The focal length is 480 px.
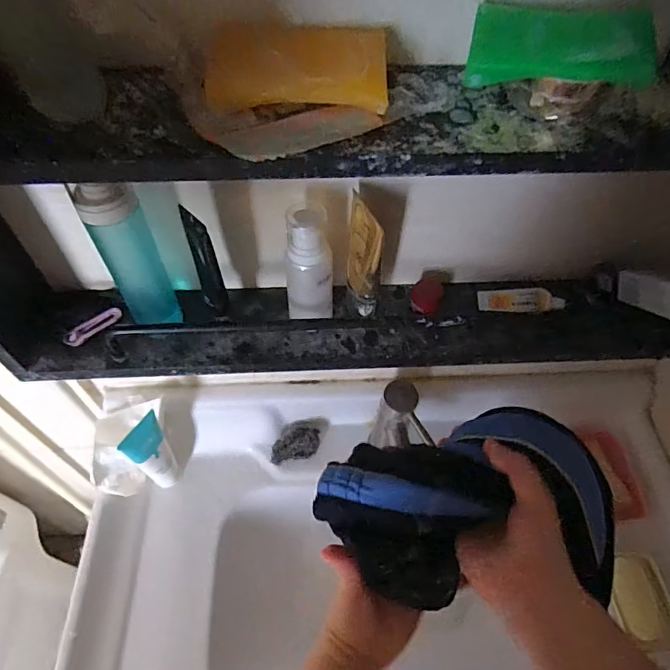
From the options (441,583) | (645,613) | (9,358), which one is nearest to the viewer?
(441,583)

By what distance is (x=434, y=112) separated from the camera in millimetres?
315

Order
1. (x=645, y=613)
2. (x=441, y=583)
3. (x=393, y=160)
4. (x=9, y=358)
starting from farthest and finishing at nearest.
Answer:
1. (x=645, y=613)
2. (x=9, y=358)
3. (x=441, y=583)
4. (x=393, y=160)

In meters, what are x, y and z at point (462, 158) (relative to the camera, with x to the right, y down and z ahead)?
(0.078, -0.108, 0.294)

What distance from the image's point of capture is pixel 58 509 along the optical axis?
3.843ft

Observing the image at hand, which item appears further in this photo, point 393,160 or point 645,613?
point 645,613

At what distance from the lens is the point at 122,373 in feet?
1.574

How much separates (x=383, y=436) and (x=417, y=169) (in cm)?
42.4

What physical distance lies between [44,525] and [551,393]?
3.825 ft

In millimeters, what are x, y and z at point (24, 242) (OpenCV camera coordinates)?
(-297, -89, 462)

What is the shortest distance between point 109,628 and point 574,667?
54.3 centimetres

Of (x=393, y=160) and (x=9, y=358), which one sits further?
(x=9, y=358)

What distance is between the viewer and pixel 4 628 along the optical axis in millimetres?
991

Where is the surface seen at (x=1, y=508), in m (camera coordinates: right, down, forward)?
(-0.641, 0.334, 0.930)

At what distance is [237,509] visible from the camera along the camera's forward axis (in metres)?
0.691

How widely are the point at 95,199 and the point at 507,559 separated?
15.22 inches

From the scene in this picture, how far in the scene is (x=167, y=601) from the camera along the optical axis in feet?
2.056

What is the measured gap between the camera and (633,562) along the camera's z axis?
628 millimetres

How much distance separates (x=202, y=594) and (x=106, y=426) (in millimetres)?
263

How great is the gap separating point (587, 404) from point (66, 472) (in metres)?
0.901

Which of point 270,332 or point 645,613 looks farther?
point 645,613

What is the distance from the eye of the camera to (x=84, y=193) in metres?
0.357

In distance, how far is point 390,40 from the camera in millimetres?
330
